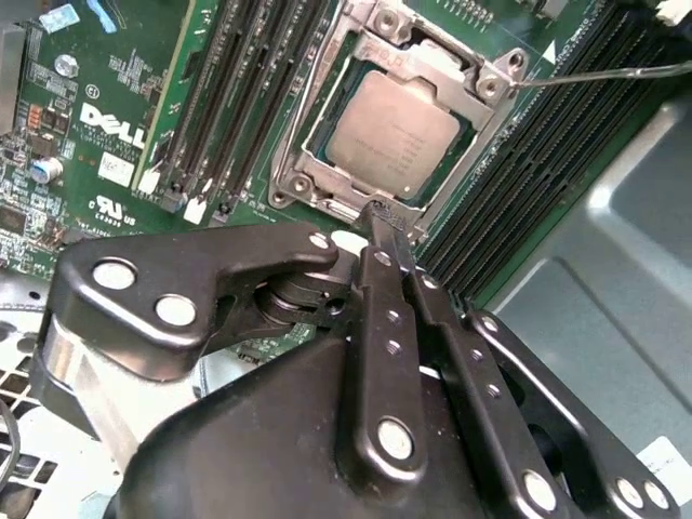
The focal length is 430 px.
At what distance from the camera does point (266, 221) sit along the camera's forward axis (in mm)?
195

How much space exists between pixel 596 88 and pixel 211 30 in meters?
0.147

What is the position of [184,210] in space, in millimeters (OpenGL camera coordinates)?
(-71, 20, -190)

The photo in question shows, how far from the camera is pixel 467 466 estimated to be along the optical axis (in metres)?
0.076

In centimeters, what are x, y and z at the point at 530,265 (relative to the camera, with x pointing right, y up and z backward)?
(8.9, -0.5, -20.5)

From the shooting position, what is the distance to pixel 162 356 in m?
0.067

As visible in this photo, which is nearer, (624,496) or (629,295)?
(624,496)

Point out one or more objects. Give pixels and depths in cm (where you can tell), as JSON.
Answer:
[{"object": "thin silvery window-frame cpu cover", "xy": [321, 174]}, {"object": "green board", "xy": [131, 55], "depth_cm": 15.8}, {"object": "seated dull-silver square cpu", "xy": [395, 134], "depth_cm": 16.7}]

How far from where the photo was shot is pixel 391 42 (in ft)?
0.509

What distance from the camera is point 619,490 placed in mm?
82

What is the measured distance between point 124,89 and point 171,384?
0.138 meters

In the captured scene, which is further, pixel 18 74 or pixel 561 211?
pixel 561 211

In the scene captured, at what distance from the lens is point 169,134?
16.1 centimetres

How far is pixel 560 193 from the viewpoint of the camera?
0.188 m

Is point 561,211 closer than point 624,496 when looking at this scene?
No

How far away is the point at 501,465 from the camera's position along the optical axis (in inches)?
2.76

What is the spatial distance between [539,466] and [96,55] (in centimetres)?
18.8

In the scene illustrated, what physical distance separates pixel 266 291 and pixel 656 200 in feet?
0.502
